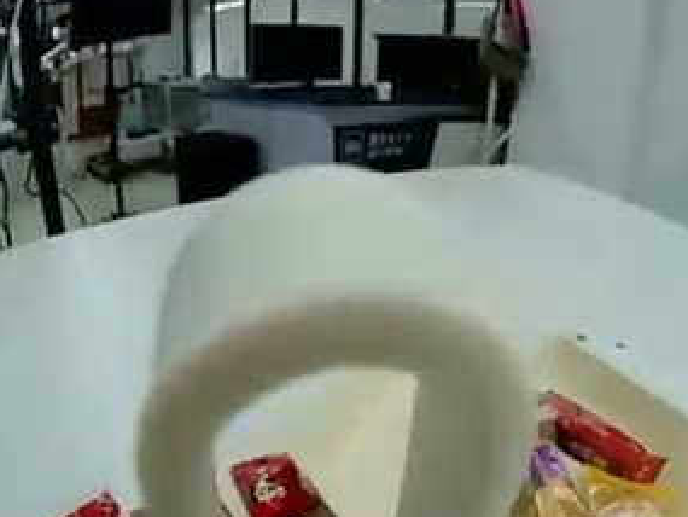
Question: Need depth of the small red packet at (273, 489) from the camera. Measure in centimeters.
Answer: 20.7 cm

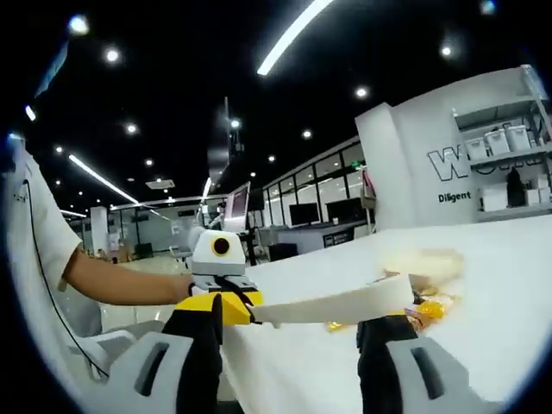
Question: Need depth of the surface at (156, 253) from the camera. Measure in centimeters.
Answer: 431.8 cm

